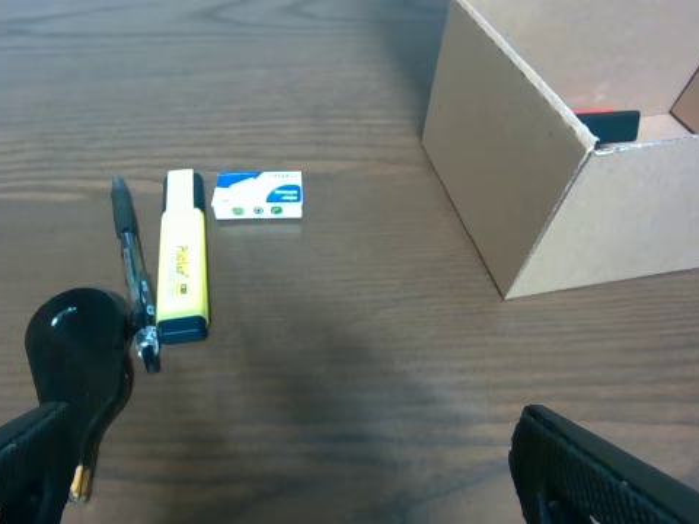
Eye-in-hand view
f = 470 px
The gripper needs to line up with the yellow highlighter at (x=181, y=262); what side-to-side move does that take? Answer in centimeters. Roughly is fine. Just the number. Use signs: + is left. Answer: 6
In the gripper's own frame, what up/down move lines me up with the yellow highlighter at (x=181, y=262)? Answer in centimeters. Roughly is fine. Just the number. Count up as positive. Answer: -4
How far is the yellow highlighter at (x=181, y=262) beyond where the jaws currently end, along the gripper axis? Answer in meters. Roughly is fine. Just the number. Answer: 0.15
